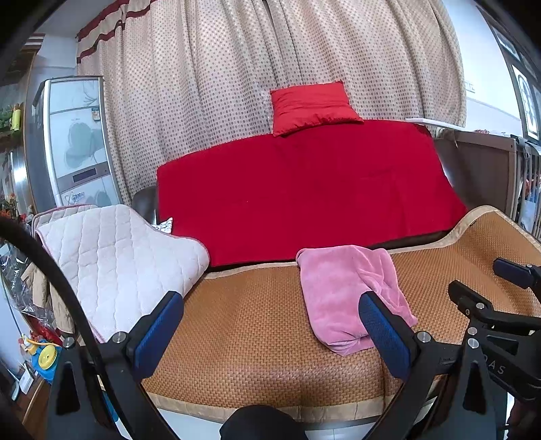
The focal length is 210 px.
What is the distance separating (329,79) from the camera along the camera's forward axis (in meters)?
1.030

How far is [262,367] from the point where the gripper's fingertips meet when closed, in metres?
0.383

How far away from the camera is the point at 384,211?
2.551ft

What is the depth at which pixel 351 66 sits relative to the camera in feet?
3.197

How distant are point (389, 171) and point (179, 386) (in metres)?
1.095

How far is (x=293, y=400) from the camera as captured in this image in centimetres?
32.9

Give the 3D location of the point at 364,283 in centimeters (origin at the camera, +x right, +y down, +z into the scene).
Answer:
(23.2, 12.8, 45.5)

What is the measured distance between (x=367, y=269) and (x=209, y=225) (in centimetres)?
67.6

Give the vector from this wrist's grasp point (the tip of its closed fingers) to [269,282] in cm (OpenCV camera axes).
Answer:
(0.2, 13.8, 55.7)

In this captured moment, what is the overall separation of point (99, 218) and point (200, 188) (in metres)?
0.546

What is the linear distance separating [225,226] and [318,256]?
0.432 meters

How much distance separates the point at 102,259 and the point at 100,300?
0.216m

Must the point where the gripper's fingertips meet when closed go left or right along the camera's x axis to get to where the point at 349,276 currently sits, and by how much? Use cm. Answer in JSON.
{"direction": "right", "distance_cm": 21.2}

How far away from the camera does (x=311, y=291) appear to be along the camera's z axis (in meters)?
0.541

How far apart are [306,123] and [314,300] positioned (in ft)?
2.438

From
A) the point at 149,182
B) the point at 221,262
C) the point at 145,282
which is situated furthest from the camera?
the point at 149,182

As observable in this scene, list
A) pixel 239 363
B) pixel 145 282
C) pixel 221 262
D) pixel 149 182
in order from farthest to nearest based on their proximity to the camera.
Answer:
pixel 149 182 > pixel 221 262 > pixel 145 282 > pixel 239 363

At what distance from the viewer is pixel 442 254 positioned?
1.920ft

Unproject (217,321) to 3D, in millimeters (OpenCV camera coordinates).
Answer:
(-157, 269, 565)

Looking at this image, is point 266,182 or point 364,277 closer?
point 364,277

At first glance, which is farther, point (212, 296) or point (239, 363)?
point (212, 296)

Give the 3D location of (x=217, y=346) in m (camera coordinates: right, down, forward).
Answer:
(-0.140, 0.306, 0.477)

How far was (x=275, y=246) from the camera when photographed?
0.824 m

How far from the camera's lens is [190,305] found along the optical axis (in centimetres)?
65.1

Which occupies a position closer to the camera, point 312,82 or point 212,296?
point 212,296

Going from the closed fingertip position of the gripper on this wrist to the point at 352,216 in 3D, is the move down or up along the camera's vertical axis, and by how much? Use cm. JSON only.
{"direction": "up", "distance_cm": 9.7}

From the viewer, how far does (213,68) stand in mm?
769
